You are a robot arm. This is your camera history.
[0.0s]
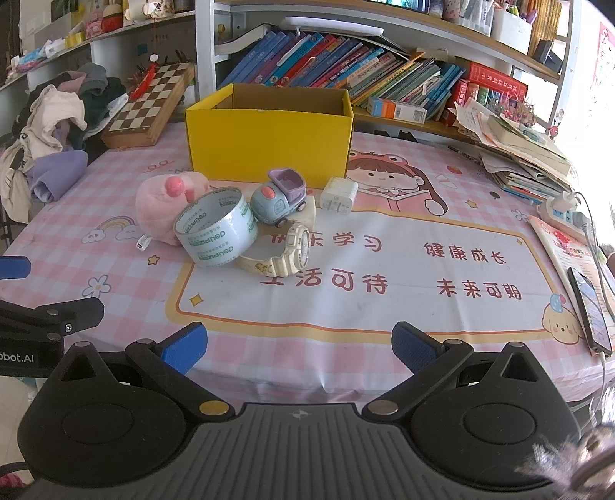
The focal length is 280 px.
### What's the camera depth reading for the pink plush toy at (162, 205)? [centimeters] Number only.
28.2

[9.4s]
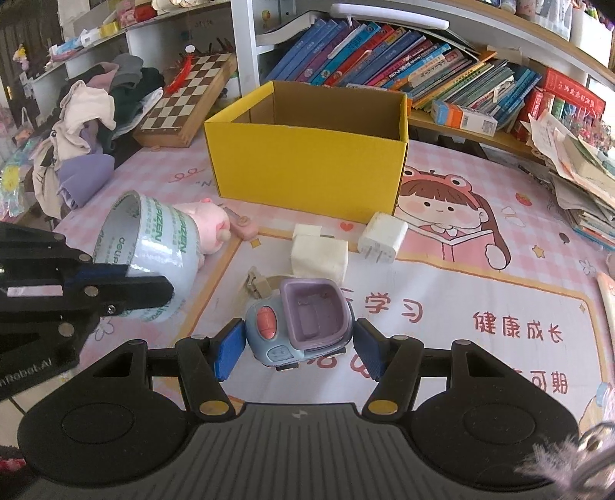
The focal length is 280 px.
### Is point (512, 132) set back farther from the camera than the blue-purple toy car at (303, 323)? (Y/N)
Y

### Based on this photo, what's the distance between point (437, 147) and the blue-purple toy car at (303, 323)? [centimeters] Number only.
52.6

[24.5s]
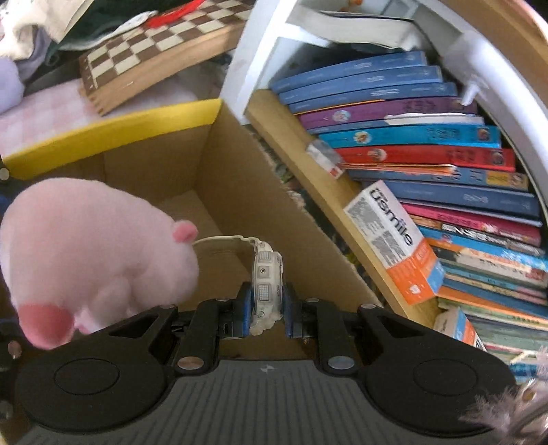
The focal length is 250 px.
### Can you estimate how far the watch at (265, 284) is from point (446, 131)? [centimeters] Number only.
24.5

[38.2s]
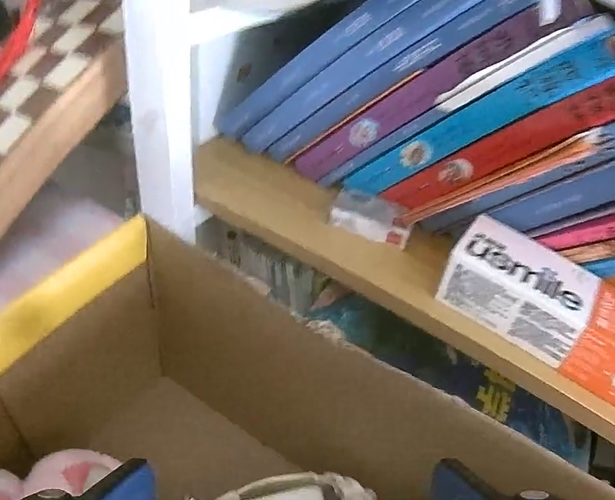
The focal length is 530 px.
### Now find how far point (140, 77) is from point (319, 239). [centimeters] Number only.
15.8

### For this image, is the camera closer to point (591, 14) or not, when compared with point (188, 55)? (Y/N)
Y

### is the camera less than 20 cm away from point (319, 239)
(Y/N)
N

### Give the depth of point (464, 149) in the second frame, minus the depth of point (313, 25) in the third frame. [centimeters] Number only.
29.7

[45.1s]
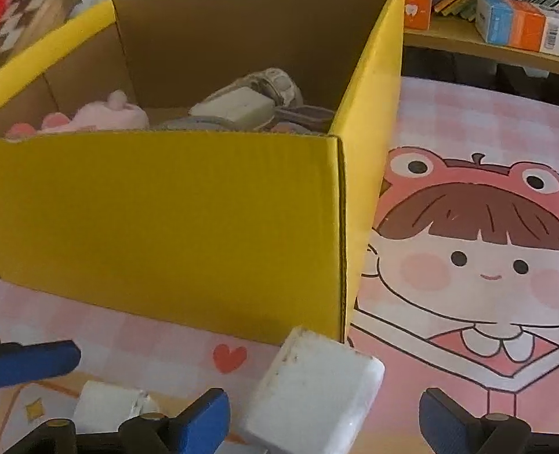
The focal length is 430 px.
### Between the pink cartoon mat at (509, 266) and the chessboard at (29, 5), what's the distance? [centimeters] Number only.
56.2

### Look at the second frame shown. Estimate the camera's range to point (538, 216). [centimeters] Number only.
36.0

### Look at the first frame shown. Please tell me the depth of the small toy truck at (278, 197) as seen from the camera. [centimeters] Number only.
28.0

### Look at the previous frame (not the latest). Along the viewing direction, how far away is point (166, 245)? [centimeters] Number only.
23.3

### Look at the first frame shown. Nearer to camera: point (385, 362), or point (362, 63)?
point (385, 362)

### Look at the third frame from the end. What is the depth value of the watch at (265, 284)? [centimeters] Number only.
12.6

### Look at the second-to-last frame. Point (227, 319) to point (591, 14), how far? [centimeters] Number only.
24.5

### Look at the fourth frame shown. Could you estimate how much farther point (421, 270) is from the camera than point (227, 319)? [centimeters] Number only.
10.7

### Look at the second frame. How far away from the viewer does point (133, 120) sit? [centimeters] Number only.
51.8

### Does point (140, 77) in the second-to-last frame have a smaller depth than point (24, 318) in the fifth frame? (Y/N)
N

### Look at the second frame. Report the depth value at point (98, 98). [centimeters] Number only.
44.0

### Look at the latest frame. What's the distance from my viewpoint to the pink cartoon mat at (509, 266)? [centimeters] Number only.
21.6

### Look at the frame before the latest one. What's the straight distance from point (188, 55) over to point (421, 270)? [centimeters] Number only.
19.9

